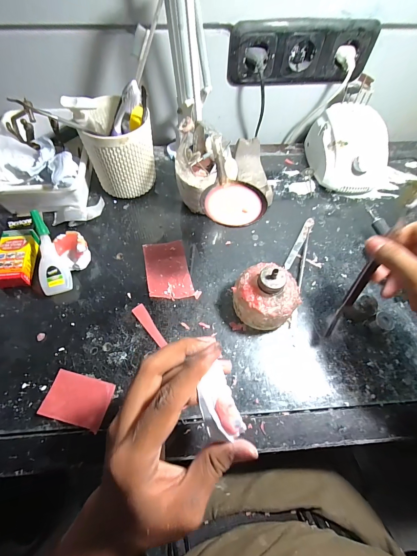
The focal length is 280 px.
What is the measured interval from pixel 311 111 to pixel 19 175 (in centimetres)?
48.4

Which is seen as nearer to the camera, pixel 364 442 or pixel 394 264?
pixel 394 264

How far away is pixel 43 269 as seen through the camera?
341mm

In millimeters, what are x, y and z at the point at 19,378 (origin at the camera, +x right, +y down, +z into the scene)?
(-207, 110, 302)

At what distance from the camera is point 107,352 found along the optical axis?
1.054 ft

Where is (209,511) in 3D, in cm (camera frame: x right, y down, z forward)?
(0.1, 25.0, 29.5)

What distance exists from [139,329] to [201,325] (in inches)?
2.98

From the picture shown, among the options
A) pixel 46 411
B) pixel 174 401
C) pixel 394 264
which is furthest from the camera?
pixel 46 411

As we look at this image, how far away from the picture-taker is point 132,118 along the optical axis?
0.36 meters

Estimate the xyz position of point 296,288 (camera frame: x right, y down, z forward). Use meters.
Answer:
(0.101, 0.013, 0.318)

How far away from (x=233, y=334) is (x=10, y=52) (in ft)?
1.61

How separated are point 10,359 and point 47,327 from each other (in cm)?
4.9

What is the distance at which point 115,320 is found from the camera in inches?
13.42

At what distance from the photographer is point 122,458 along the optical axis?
6.73 inches

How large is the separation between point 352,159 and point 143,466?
1.522 feet

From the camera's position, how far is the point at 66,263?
35.7 cm

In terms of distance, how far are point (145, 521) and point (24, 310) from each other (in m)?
0.28

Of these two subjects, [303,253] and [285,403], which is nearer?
[285,403]

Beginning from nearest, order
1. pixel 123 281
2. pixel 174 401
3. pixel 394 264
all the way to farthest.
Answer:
pixel 174 401 → pixel 394 264 → pixel 123 281

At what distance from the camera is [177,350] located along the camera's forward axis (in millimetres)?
211

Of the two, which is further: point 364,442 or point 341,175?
point 341,175

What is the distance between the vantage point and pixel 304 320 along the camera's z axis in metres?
0.35

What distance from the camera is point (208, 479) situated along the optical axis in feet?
0.63
